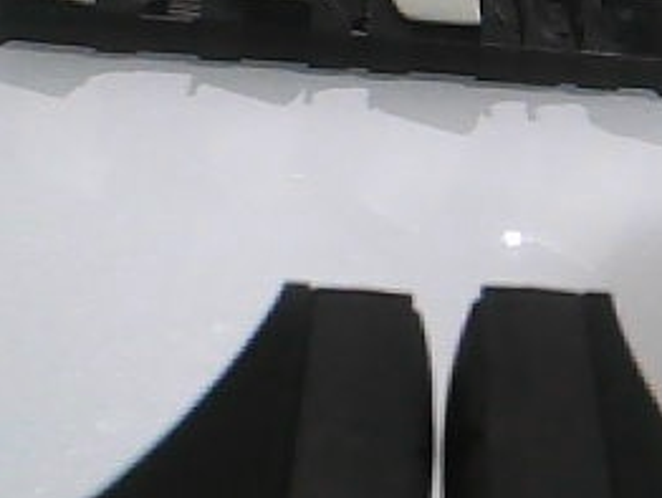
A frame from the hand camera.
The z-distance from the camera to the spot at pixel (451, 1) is 66.6 cm.
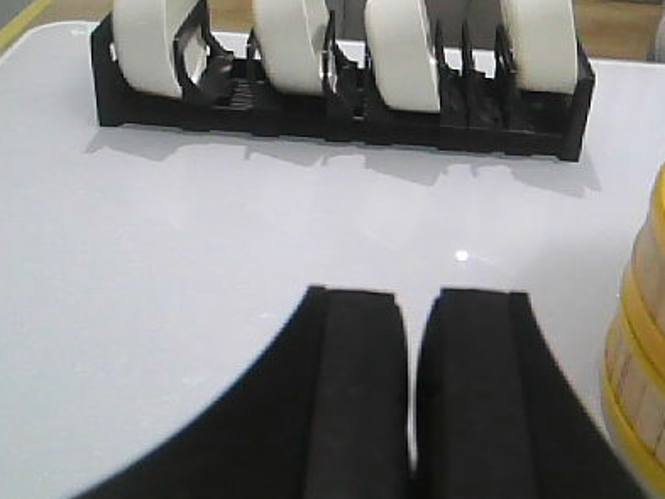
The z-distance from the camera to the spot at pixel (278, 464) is 7.9 cm.
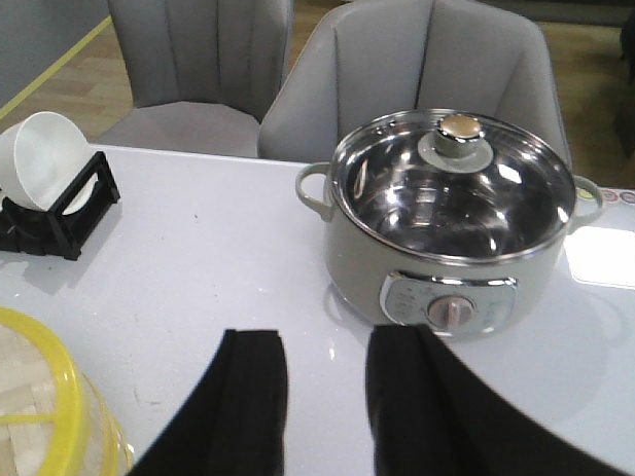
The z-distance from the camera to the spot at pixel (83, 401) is 34.5 cm.
